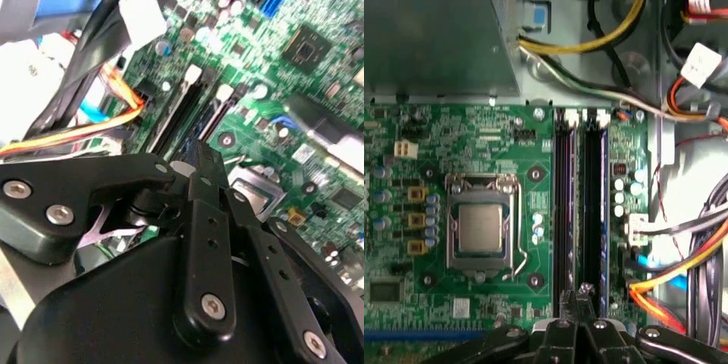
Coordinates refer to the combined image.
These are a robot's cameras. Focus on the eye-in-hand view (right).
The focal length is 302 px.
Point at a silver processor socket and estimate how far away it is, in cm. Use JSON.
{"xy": [478, 228], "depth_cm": 20.6}
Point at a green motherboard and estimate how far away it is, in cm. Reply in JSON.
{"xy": [505, 137], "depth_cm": 21.4}
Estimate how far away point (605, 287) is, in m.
0.192
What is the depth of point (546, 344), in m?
0.090
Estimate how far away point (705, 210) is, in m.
0.176
